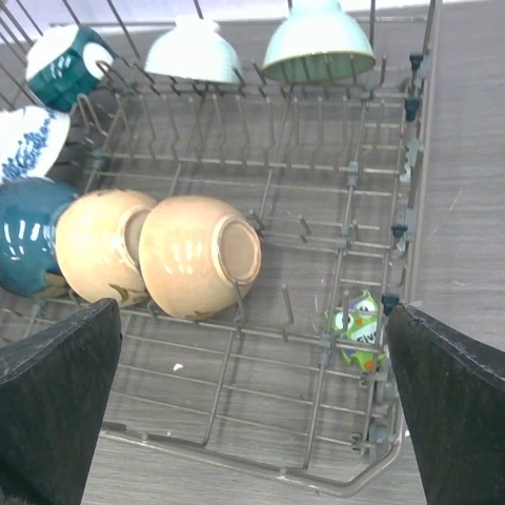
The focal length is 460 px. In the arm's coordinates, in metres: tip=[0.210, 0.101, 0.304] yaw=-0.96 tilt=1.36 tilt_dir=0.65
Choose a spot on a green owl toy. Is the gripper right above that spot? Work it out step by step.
Green owl toy: at (360, 322)
Spot straight below the gripper: (317, 422)
Error right in the picture ≈ 0.043 m
Error up in the picture ≈ 0.089 m
Picture right, in the arm's axes = (cos(yaw), sin(yaw)) = (cos(-0.96), sin(-0.96)) = (0.574, -0.819)
Picture up, in the arm's axes = (-sin(yaw), cos(yaw)) = (0.819, 0.574)
Move = error right × picture right + error up × picture up = 0.043 × (0.574, -0.819) + 0.089 × (0.819, 0.574) = (0.098, 0.016) m
Goal = tip + move = (0.210, 0.101) + (0.098, 0.016) = (0.308, 0.117) m
Distance to move = √(0.098² + 0.016²) = 0.099 m
Lined up (within 0.02 m)? 0.099 ≥ 0.02, so no
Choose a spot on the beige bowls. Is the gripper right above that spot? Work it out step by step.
Beige bowls: at (199, 255)
Spot straight below the gripper: (317, 422)
Error right in the picture ≈ -0.080 m
Error up in the picture ≈ 0.117 m
Picture right, in the arm's axes = (cos(yaw), sin(yaw)) = (cos(-0.96), sin(-0.96)) = (0.574, -0.819)
Picture up, in the arm's axes = (-sin(yaw), cos(yaw)) = (0.819, 0.574)
Move = error right × picture right + error up × picture up = -0.080 × (0.574, -0.819) + 0.117 × (0.819, 0.574) = (0.050, 0.133) m
Goal = tip + move = (0.210, 0.101) + (0.050, 0.133) = (0.260, 0.234) m
Distance to move = √(0.050² + 0.133²) = 0.142 m
Lined up (within 0.02 m)? 0.142 ≥ 0.02, so no
